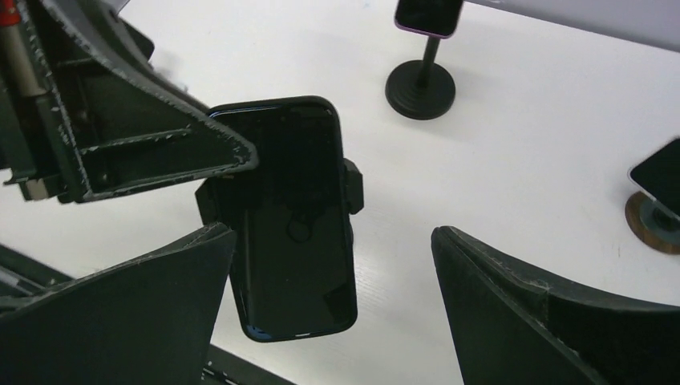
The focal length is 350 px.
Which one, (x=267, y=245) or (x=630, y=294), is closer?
(x=267, y=245)

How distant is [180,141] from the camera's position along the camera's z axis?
0.573ft

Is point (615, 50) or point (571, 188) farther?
point (615, 50)

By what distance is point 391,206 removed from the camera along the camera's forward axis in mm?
486

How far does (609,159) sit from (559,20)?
0.287m

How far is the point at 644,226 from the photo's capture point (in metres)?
0.458

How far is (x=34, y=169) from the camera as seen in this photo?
0.490ft

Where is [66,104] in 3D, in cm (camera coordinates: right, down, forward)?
(-12.0, -3.8, 15.2)

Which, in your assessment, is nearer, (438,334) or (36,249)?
(438,334)

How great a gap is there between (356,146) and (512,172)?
232 millimetres

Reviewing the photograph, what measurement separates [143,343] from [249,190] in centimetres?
11.6

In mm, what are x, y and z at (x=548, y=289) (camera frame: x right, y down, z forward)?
(48, 23, 79)

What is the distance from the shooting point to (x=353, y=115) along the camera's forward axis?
550 millimetres

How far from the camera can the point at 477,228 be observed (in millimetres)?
471

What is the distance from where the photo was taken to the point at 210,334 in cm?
12.7

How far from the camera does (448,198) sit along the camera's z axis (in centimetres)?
48.9

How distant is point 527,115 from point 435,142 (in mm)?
158

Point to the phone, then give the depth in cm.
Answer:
(293, 217), 19.8 cm
